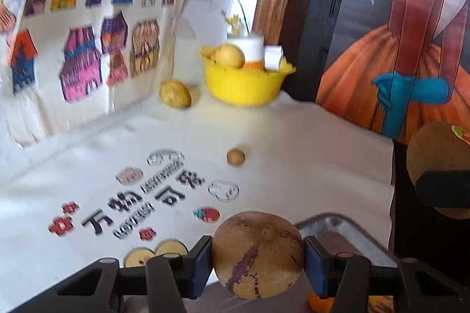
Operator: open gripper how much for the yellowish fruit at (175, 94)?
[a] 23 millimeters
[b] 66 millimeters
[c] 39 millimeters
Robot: b
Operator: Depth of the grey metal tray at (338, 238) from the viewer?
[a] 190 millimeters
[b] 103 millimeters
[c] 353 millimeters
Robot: c
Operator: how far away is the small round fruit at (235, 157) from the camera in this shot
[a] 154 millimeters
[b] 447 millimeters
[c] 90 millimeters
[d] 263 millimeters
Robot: b
